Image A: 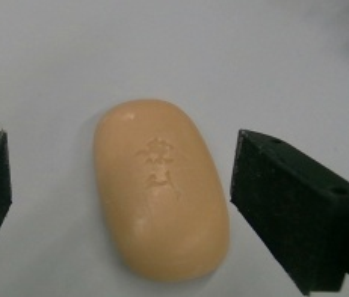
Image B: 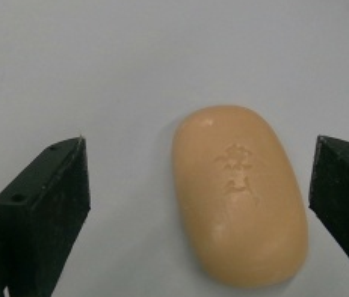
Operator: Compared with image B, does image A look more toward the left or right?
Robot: right
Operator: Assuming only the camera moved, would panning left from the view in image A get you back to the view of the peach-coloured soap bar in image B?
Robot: yes
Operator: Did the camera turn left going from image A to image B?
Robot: yes
